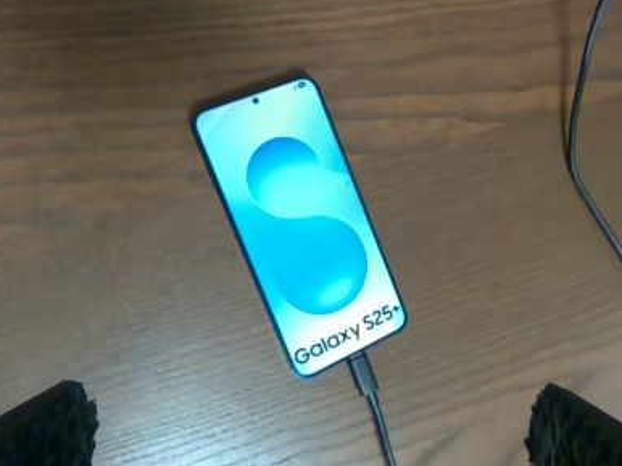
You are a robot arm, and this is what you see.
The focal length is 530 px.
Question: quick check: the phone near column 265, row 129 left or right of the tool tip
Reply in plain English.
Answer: Relative to my fingers, the phone near column 265, row 129 is on my left.

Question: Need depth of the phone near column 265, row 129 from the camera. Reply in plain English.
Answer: The distance from the camera to the phone near column 265, row 129 is 11.3 inches.

